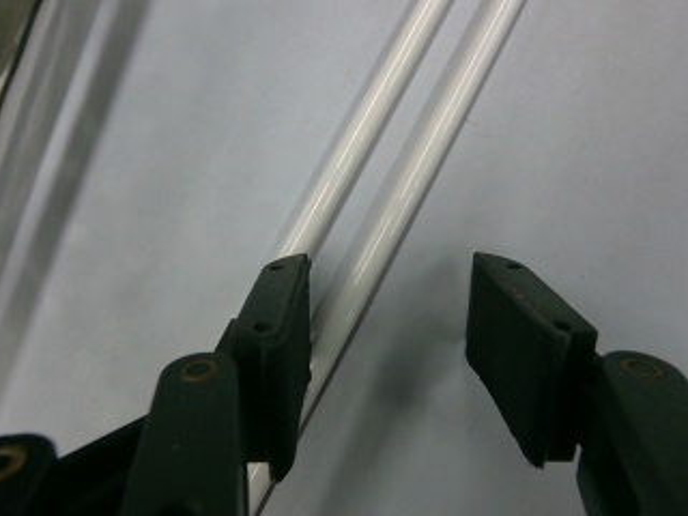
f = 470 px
Q1. I need to know: is the spot at <248, 282> over 0.07 meters from the camera?
A1. yes

Q2. I need to know: is the spot at <319, 228> over 0.2 meters from the camera?
A2. no

Q3. I need to know: is the spot at <155, 50> over 0.06 meters from the camera?
A3. yes

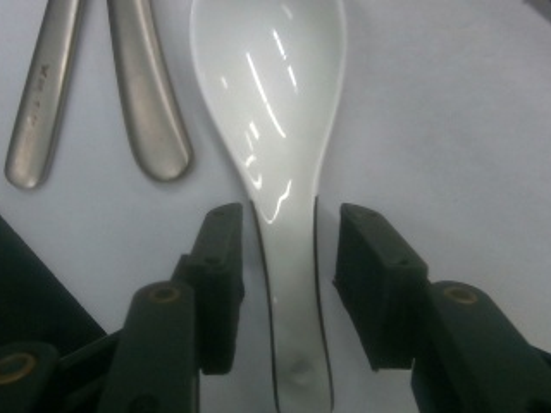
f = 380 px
Q4. I need to know: is the spot at <257, 184> over 0.044 meters from the camera?
A4. yes

Q5. I need to know: is the spot at <281, 388> over 0.15 meters from the camera?
A5. no

Q6. I need to know: is the spot at <252, 312> over 0.06 meters from the camera?
A6. yes

